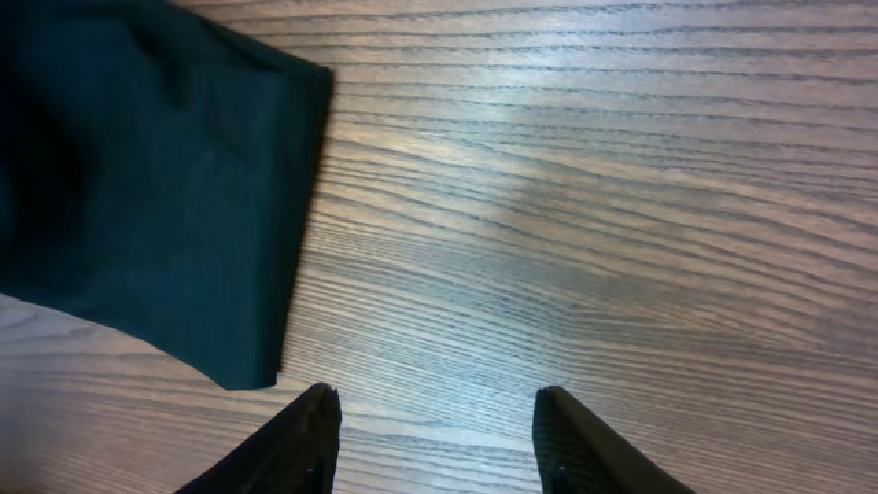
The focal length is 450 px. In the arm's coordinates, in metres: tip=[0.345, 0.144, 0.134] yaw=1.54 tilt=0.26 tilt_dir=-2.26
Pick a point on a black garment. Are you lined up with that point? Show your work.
Black garment: at (162, 115)
Where the gripper would land: (493, 241)
Error right in the image ≈ -0.189 m
Error up in the image ≈ 0.061 m
Image right, in the arm's axes = (cos(yaw), sin(yaw)) = (cos(1.54), sin(1.54)) = (0.031, 1.000)
Image up, in the arm's axes = (-sin(yaw), cos(yaw)) = (-1.000, 0.031)
Move = error right · image right + error up · image up = -0.189 · (0.031, 1.000) + 0.061 · (-1.000, 0.031) = (-0.067, -0.187) m
Target = tip + move = (0.345, 0.144) + (-0.067, -0.187) = (0.278, -0.043) m
Distance to move = √((-0.067)² + (-0.187)²) = 0.199 m
Lined up (within 0.02 m)? 0.199 ≥ 0.02, so no
